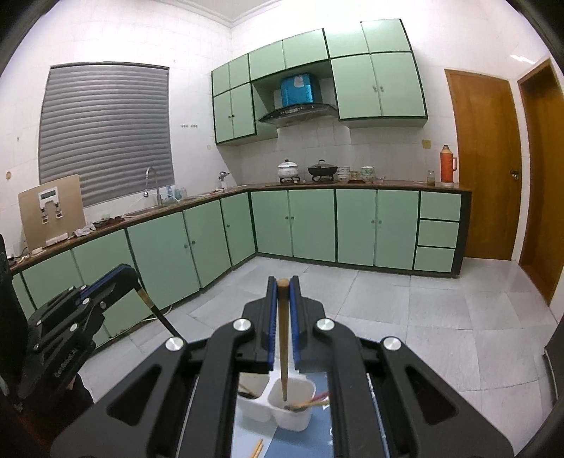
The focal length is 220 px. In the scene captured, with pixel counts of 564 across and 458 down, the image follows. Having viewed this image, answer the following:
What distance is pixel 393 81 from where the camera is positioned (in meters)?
1.311

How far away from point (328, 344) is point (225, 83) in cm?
284.2

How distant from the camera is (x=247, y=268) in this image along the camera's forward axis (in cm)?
220.2

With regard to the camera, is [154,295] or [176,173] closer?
[154,295]

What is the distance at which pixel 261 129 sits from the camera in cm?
221.0

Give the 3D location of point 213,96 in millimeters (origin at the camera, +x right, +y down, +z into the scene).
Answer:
(-899, -1713, 2274)

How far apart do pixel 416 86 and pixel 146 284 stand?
263.2cm

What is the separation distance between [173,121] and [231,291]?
1.872 metres

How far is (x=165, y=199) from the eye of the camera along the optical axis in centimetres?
195.6

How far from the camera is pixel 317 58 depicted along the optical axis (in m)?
1.543

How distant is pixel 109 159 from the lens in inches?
54.61

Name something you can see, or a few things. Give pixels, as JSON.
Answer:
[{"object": "blue mat", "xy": [319, 435]}, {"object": "loose chopstick", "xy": [257, 447]}]

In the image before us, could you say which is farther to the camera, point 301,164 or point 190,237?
point 301,164

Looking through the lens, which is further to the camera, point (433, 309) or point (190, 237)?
point (190, 237)

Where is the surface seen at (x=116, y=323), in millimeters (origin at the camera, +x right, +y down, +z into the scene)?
(-1191, 664, 1093)

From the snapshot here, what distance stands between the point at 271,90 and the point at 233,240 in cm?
187.7

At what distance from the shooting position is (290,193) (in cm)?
204.9

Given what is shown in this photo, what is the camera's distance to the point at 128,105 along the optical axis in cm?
141.1
